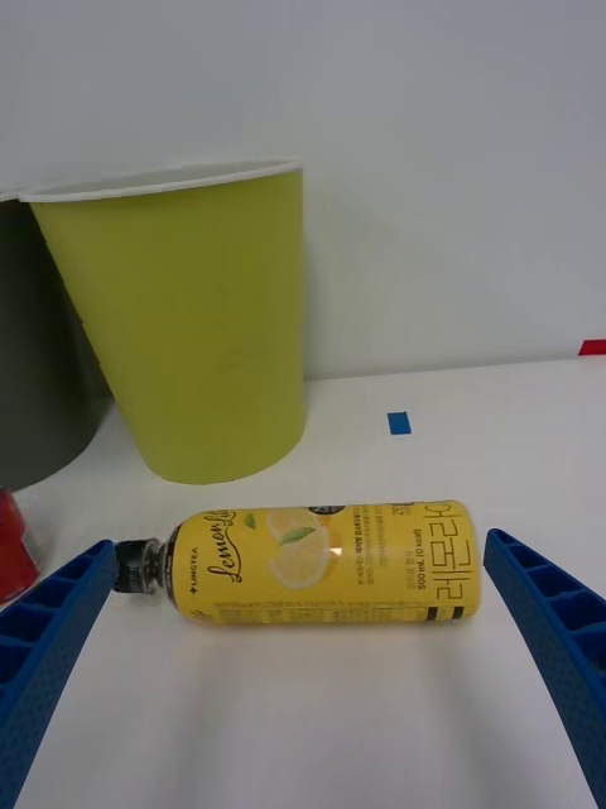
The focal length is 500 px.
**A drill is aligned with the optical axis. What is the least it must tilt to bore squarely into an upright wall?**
Around 30°

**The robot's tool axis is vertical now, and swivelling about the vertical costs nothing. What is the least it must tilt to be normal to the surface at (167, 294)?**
Around 82°

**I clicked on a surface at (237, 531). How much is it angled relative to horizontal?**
Around 8°

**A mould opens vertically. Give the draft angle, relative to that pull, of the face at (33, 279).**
Around 8°

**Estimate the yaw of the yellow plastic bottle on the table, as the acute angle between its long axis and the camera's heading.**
Around 84°

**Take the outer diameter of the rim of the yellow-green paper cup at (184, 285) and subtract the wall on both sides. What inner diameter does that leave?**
Around 0.190 metres

